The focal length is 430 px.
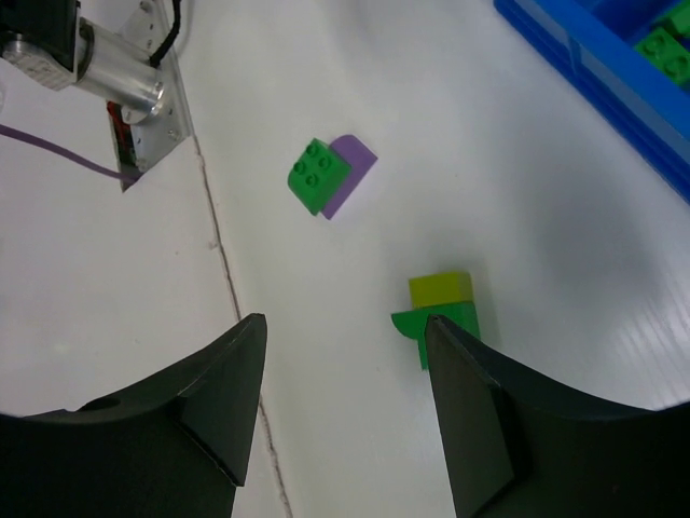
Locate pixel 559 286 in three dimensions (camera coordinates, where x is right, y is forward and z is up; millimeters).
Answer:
(123, 253, -13)

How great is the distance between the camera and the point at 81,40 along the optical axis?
41.0 centimetres

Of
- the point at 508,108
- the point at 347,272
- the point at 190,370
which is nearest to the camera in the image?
the point at 190,370

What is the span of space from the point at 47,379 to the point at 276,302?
0.41 metres

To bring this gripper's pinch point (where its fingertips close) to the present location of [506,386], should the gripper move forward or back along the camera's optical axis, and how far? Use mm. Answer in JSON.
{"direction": "back", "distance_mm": 65}

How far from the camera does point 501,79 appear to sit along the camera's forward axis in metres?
0.28

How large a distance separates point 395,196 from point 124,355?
14.18 inches

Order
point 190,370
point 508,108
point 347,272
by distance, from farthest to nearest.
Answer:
1. point 347,272
2. point 508,108
3. point 190,370

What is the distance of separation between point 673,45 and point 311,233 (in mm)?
255

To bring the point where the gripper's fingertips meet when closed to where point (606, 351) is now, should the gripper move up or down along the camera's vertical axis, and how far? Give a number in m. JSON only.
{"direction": "down", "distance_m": 0.028}

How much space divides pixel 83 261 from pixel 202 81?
278 millimetres

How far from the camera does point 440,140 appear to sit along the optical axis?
0.30 meters

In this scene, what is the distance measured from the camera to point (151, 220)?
462 mm

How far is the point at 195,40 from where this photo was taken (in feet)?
1.49

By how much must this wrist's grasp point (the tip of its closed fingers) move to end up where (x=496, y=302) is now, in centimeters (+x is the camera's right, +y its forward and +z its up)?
(9.5, 12.2, -0.3)

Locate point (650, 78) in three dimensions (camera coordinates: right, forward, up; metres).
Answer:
(0.118, 0.166, 0.074)

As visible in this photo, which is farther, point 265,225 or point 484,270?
point 265,225

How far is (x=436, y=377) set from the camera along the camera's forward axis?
13.4cm

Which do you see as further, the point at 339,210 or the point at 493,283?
the point at 339,210

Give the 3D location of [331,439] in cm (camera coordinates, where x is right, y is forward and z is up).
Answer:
(-1.7, 32.8, -13.6)

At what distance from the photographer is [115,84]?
0.43m

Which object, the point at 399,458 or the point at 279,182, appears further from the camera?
the point at 279,182

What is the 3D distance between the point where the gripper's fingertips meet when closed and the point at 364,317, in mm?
173

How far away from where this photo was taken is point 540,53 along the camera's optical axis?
263 millimetres

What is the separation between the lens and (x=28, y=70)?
0.38 meters

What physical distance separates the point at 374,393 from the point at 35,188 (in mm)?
613

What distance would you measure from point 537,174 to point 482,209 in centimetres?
3.9
